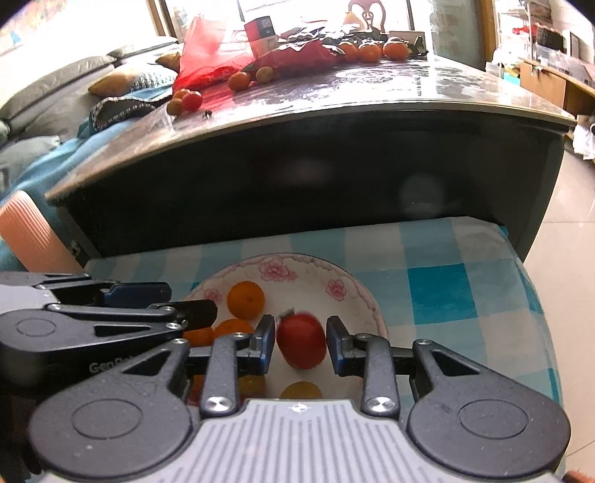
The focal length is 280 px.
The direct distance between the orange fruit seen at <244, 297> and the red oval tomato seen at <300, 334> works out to 104 mm.
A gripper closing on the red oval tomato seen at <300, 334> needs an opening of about 24 mm.
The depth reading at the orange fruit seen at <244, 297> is 223 mm.
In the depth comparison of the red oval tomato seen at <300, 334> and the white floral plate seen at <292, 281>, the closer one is the red oval tomato.
